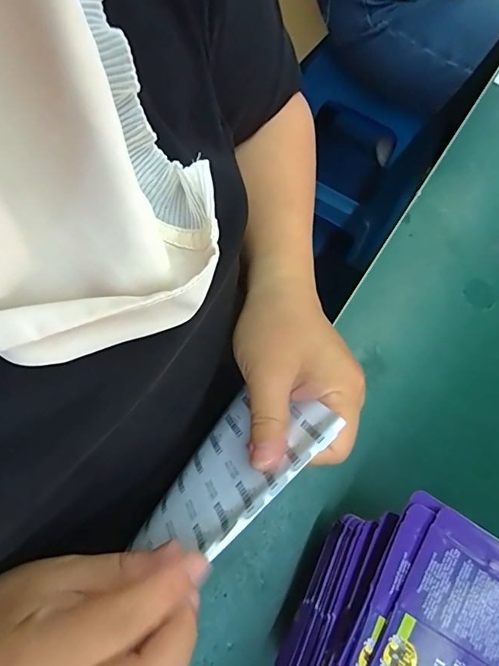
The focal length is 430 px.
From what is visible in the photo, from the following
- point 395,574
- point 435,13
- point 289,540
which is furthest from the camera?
point 435,13

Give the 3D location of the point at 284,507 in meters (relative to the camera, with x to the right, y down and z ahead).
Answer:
(0.025, 0.127, 0.312)

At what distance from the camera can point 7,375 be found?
0.16 m

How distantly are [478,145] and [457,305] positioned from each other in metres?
0.17

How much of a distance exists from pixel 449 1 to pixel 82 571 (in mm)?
805

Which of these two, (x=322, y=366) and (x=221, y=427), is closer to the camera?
(x=322, y=366)

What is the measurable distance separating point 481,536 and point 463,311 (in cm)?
19.8

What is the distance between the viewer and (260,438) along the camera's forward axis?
0.731 ft

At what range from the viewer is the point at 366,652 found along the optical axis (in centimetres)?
20.5

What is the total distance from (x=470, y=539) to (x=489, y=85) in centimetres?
43.2

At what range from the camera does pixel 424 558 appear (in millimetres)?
221

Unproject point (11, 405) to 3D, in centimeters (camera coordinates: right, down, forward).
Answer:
(-9.1, 2.8, 16.3)

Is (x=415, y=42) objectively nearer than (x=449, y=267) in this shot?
No

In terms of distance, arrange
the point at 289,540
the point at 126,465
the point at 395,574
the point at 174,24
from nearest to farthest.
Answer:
the point at 174,24 → the point at 395,574 → the point at 126,465 → the point at 289,540

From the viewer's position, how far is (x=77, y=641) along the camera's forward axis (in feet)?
0.53

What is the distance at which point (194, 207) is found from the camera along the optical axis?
185mm

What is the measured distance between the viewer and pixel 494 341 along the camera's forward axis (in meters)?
0.36

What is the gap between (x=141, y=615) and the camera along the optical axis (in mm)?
172

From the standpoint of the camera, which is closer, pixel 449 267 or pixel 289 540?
pixel 289 540

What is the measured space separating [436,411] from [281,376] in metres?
0.18

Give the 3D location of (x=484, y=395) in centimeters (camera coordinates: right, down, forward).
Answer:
(18.8, 5.1, 35.0)

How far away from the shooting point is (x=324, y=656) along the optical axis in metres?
0.22

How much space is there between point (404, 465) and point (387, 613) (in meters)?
0.14
